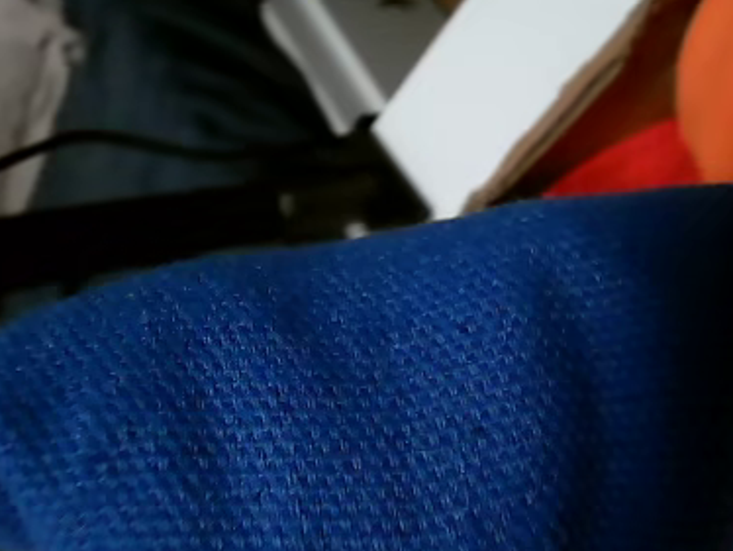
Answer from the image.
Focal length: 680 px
Q: From the camera, how far is the box at 669,8? Measure in inches.
A: 5.4
Q: Is point 77,155 nearer to the camera than point 461,175, or the other way round?
A: point 461,175
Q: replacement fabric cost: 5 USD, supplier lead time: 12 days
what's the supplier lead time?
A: 12 days
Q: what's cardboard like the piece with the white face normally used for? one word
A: Packaging
Q: Can you tell how far the point at 639,161 is from the camera? Measure in inches.
A: 6.9
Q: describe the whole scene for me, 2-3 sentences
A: A blue woven fabric fills the lower part of the view, close to the camera. Behind it, out of focus, are a white panel with a brown cardboard-like edge, some red and orange items, and a grey object. A thin black cable runs across dark blue material on the left.
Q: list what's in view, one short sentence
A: Blue woven fabric, a white panel with a brown edge, a black cable, a grey object, and red and orange items.
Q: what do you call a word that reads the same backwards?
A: A palindrome
